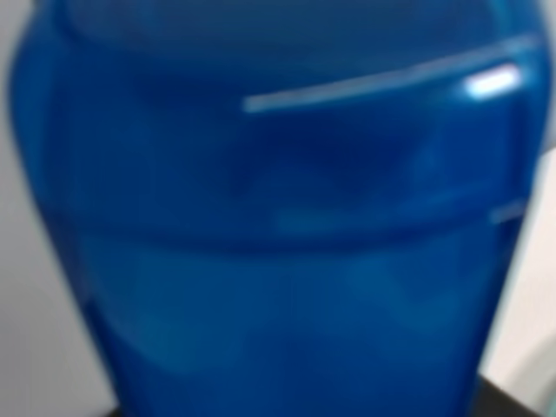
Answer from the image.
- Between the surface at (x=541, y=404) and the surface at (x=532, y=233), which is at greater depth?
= surface at (x=532, y=233)
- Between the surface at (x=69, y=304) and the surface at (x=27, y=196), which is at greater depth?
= surface at (x=27, y=196)
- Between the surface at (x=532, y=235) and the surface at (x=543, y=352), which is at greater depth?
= surface at (x=532, y=235)
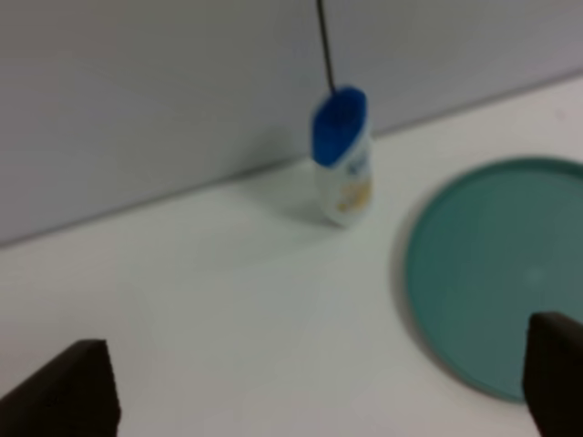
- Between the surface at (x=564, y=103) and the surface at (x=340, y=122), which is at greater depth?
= surface at (x=564, y=103)
